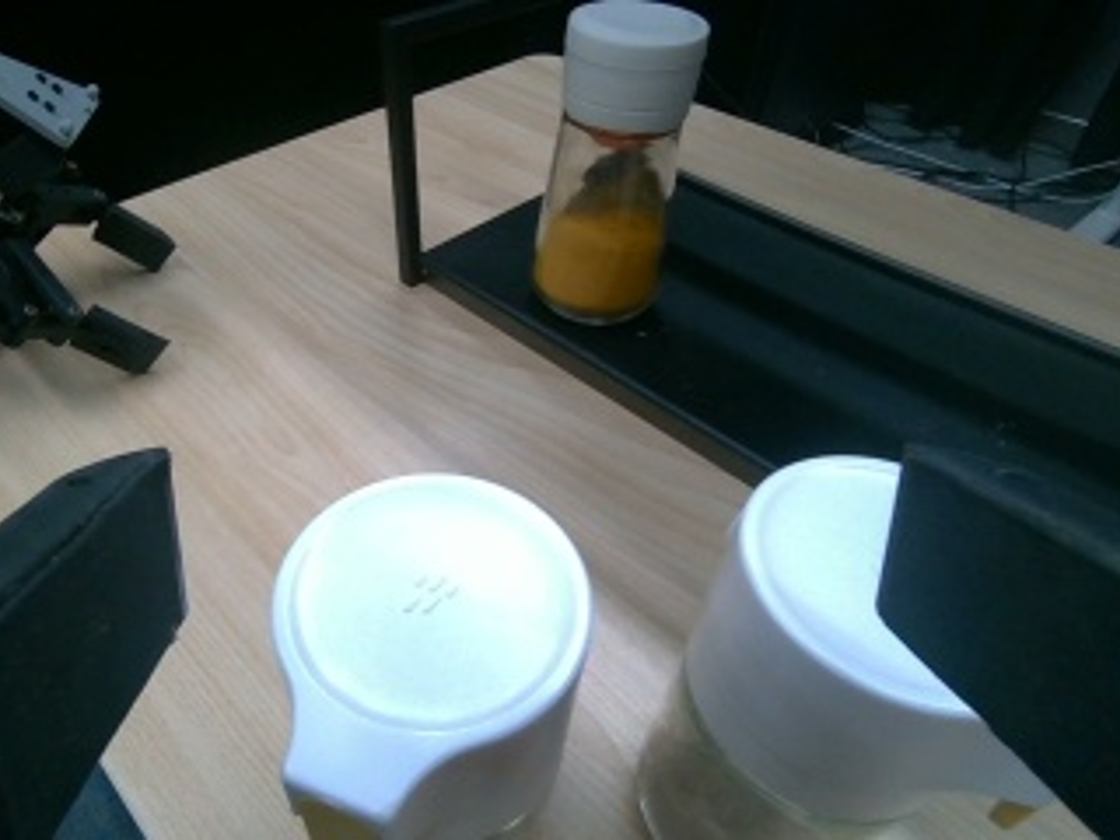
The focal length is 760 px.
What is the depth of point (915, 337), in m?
0.381
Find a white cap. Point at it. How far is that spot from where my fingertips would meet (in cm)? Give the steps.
Where the fingertips would meet: at (513, 478), depth ~ 11.2 cm
White cap: at (638, 43), depth ~ 28.9 cm
Ahead = object depth - fingertip depth = 28.9 - 11.2 = 17.7 cm
Right of the fingertips ~ 6.2 cm
Down from the fingertips ~ -15.3 cm
Straight-line distance = sqrt(ahead**2 + right**2 + down**2) = sqrt(17.7**2 + 6.2**2 + (-15.3)**2) = 24.2 cm
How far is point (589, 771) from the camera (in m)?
0.243
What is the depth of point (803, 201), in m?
0.511
